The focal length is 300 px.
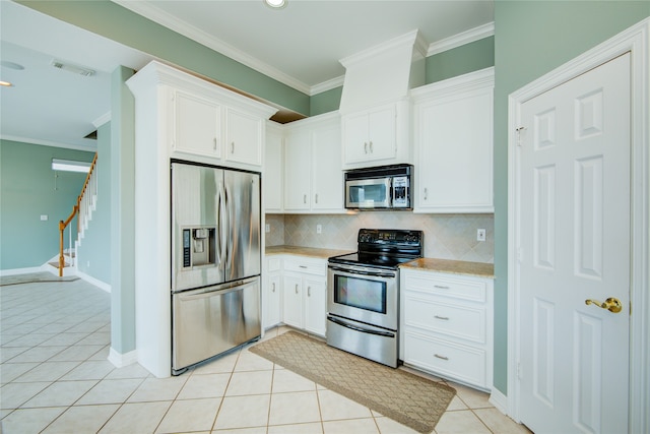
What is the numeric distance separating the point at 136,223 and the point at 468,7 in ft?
11.0

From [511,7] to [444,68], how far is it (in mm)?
1012

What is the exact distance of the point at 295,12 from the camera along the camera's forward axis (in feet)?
8.21

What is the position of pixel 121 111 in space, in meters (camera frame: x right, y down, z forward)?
(-1.76, -0.91, 2.59)

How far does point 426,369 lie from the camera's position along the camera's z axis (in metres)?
2.47

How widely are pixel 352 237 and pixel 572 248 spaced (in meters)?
2.28

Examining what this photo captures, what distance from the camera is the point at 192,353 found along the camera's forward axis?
2.56 metres

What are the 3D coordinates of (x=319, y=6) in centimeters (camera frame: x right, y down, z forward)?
(-5, -171, 243)

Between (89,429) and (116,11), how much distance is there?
9.56 ft

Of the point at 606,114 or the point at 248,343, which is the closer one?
the point at 606,114

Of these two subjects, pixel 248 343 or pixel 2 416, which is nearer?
pixel 2 416

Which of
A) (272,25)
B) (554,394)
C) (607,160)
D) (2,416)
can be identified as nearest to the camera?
(607,160)

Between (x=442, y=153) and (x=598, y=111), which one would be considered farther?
(x=442, y=153)

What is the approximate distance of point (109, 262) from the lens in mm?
4953

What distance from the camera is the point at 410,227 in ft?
10.4

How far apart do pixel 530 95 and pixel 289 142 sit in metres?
2.65

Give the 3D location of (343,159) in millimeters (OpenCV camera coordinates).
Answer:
(197, -606, 3137)

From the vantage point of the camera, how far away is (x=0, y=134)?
5887 millimetres

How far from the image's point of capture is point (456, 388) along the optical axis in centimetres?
230

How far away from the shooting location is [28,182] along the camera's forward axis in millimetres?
6312

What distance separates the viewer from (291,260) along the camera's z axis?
3402 millimetres

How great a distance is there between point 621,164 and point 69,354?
435 cm

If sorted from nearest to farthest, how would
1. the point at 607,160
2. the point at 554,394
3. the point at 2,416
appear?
1. the point at 607,160
2. the point at 554,394
3. the point at 2,416
